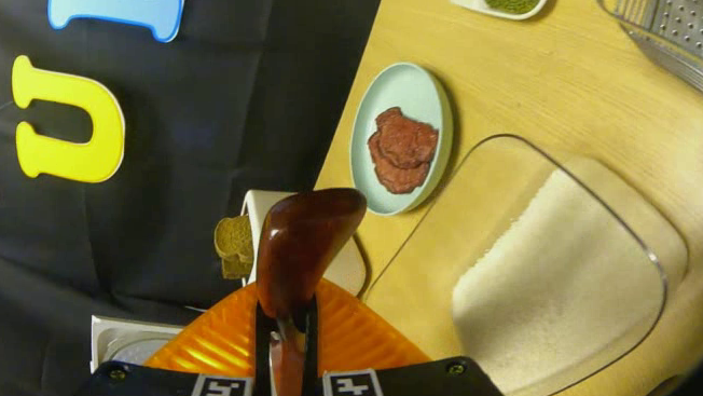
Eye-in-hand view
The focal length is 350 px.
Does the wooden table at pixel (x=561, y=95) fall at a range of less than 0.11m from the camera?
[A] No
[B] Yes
A
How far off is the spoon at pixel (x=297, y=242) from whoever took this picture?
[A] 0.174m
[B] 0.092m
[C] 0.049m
B
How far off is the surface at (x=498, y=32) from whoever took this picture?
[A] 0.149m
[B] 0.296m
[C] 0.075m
B
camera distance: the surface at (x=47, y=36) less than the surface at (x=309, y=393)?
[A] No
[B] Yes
A
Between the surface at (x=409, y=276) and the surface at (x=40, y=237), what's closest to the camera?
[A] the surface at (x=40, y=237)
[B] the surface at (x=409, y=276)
B
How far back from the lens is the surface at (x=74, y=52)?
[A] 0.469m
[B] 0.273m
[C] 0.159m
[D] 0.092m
A
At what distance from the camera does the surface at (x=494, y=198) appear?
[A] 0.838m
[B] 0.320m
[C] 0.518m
B
